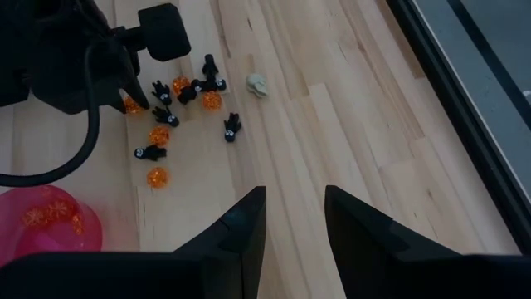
Is a small rightward camera yaw a good way to centre the orange Halloween decoration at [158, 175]?
no
Suppose the left side of the image were blacked out. Would the orange Halloween decoration be hidden?
yes
